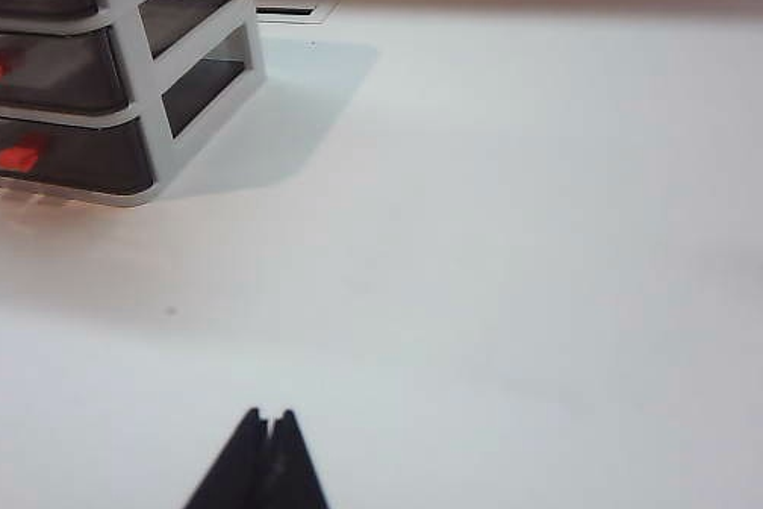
<question>what's the side-to-side gap from the fingers to the angle seen at (x=34, y=71)</question>
<answer>5.7 inches left.</answer>
<question>remaining fingertip advance to the angle seen at (x=34, y=71)?</question>
<answer>9.8 inches.</answer>
